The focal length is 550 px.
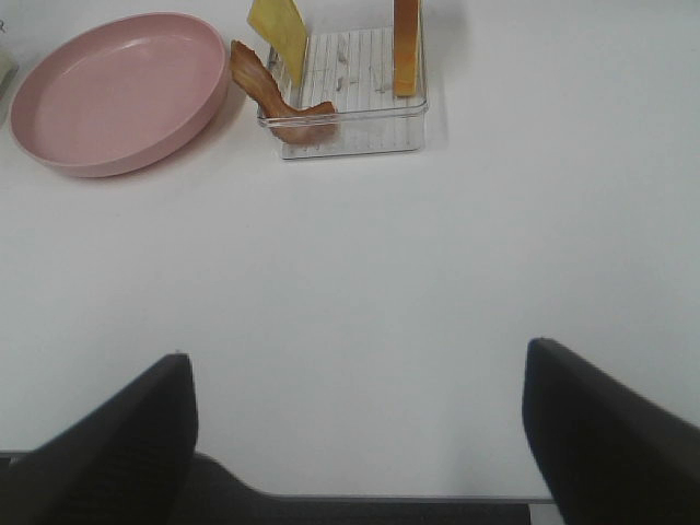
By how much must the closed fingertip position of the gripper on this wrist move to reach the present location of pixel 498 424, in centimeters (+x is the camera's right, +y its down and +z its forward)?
(8.5, 7.4, 19.6)

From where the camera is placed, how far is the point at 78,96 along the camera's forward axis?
53.7 centimetres

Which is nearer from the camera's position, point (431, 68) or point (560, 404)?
point (560, 404)

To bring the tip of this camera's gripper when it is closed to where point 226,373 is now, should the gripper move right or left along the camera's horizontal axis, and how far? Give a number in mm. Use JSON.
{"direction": "left", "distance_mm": 80}

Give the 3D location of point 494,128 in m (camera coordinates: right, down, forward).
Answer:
(0.119, -0.093, 0.449)

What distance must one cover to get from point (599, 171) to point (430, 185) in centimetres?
12.5

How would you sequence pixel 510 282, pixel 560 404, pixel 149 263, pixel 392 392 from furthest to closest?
pixel 149 263 > pixel 510 282 > pixel 392 392 > pixel 560 404

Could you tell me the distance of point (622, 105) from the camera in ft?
1.458

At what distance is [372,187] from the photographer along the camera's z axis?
0.432 metres

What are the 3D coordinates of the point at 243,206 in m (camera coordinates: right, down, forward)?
(-0.085, -0.029, 0.439)

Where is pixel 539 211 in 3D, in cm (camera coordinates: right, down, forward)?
(13.7, -2.2, 39.7)

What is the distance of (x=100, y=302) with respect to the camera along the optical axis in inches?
15.89

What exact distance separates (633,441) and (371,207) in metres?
0.347

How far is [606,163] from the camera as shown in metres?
0.414

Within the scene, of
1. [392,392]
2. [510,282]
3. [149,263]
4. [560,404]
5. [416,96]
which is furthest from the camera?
[416,96]

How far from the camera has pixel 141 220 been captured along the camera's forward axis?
17.50 inches

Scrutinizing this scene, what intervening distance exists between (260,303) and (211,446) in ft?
0.322

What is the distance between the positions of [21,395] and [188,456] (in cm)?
32.2

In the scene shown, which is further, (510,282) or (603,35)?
(603,35)

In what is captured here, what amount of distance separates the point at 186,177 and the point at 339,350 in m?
0.213

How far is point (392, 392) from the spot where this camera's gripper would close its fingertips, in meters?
0.225

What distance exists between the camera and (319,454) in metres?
0.321

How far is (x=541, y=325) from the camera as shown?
0.347 meters

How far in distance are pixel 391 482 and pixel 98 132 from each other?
1.301 feet

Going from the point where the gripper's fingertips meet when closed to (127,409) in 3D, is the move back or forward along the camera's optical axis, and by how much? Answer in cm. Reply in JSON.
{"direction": "back", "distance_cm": 2.9}

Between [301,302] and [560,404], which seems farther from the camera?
[301,302]

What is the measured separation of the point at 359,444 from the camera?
321 millimetres
